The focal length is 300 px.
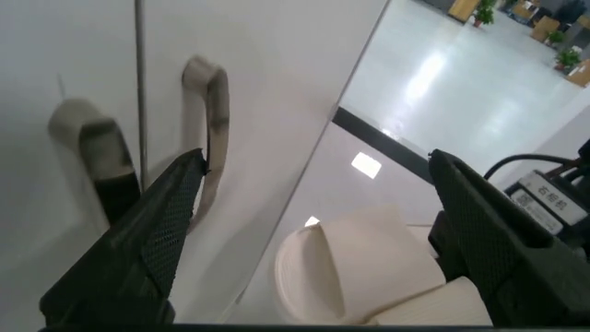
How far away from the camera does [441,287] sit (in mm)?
227

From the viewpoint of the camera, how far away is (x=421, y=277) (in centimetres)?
22.7

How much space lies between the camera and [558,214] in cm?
22.8

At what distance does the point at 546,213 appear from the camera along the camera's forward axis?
234 millimetres

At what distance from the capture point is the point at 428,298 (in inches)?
8.75

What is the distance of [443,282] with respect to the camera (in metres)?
0.227

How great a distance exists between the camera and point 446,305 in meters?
0.214

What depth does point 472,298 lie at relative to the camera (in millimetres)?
214

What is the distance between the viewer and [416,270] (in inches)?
9.11
